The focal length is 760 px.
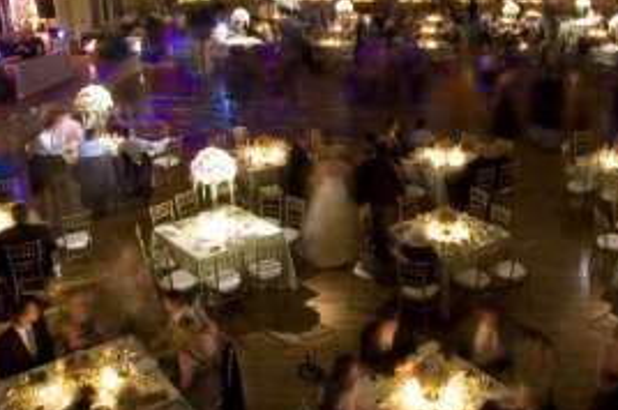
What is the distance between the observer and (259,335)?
8.36m

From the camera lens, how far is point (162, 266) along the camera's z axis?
8.83 m

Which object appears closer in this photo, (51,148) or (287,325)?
(287,325)

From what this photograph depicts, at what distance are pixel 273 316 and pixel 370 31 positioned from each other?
49.4ft

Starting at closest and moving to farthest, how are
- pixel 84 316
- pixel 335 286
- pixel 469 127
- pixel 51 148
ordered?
pixel 84 316, pixel 335 286, pixel 51 148, pixel 469 127

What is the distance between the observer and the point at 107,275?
32.1ft

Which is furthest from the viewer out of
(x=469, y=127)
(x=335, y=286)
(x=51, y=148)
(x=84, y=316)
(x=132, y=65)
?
(x=132, y=65)

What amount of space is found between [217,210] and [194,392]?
10.2 feet

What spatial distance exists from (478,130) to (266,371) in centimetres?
835

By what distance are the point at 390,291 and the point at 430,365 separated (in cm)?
278

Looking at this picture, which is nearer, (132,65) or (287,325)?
(287,325)

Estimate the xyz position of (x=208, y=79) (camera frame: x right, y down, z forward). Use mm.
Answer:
(-2434, -3215, 19712)

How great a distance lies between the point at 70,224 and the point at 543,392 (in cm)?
629

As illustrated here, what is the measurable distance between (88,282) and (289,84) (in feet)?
32.4

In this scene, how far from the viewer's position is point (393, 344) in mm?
6313

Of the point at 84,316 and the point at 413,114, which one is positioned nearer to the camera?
the point at 84,316

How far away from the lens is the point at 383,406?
19.0 ft

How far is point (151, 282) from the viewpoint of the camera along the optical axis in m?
9.52

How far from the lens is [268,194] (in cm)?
1072

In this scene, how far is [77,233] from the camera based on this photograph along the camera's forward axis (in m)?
9.80

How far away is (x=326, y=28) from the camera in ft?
76.5

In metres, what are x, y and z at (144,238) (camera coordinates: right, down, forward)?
(-2.07, 0.39, 10.64)

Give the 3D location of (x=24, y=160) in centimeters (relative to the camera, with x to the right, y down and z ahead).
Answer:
(-439, -78, 1306)
